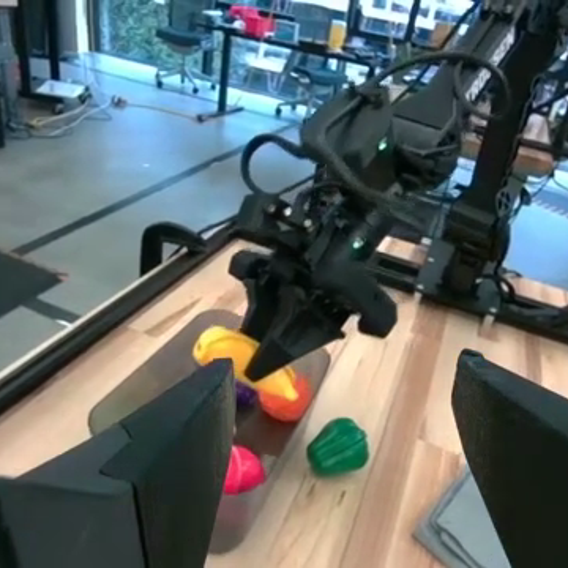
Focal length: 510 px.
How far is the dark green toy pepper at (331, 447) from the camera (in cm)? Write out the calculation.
Physical size ≈ 5.3 cm
Opposite edges: (307, 454), (365, 439)
Size in the image = √((365 − 307)² + (454 − 439)²) = 60 px
Depth = focal length × physical size ÷ size in the image = 510 × 5.3 ÷ 60 = 45.0 cm
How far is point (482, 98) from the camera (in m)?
0.471
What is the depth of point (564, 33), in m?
0.525
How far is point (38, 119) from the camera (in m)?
3.798
